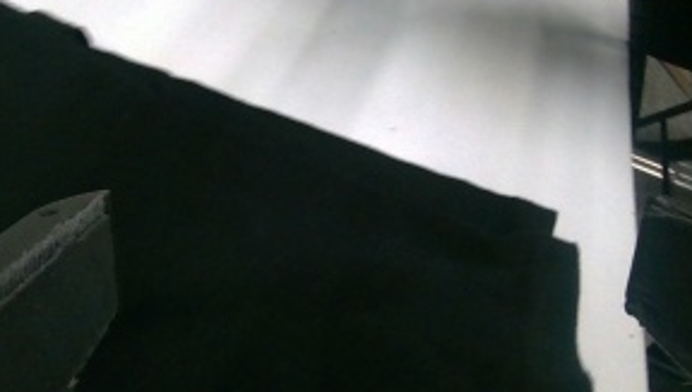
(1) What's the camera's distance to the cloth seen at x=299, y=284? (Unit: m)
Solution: 0.188 metres
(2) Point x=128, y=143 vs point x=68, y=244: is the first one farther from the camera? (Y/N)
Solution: Y
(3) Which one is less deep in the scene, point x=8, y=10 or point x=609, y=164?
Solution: Point x=8, y=10
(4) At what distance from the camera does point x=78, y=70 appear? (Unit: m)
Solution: 0.222 metres
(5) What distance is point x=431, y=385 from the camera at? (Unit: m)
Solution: 0.180 metres
